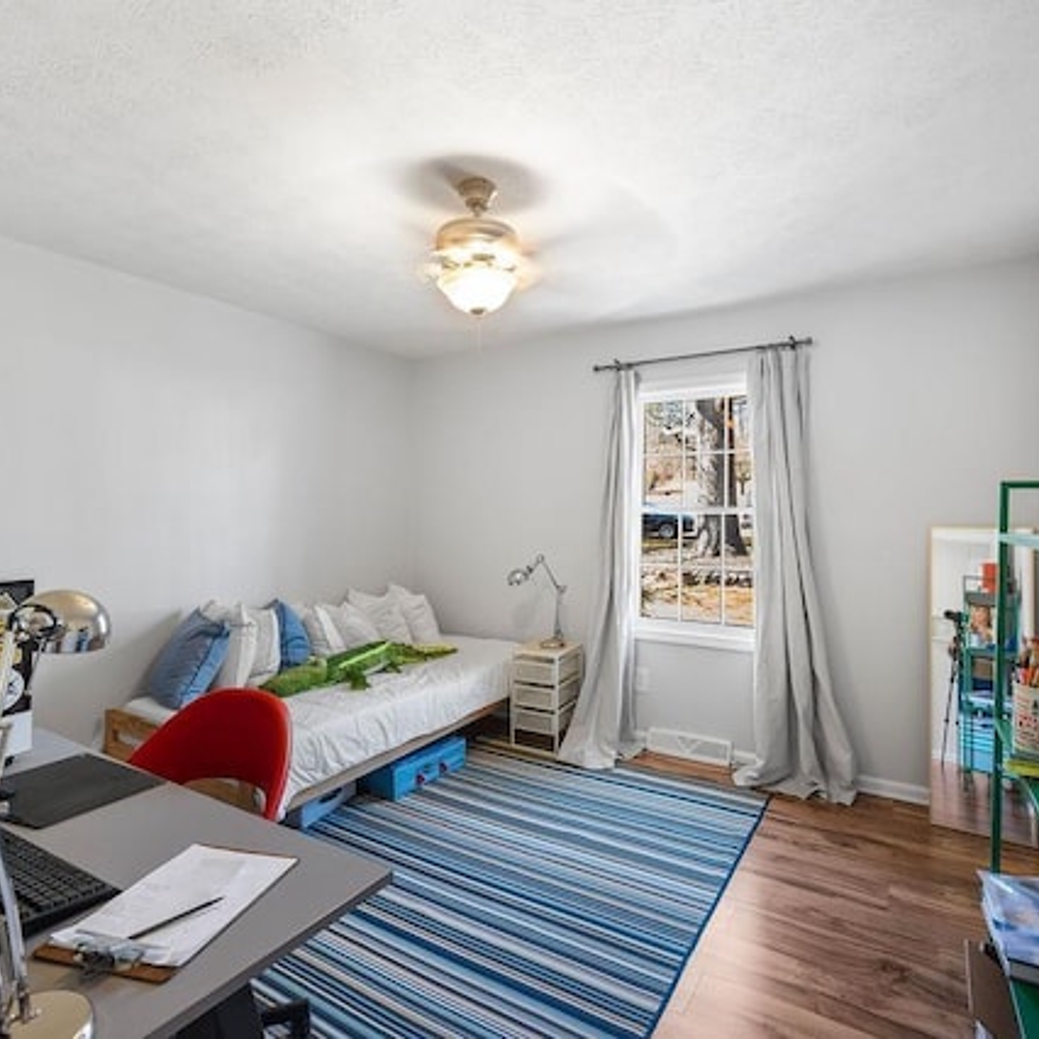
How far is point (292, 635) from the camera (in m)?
3.533
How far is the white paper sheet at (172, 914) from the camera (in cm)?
102.3
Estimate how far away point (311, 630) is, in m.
3.679
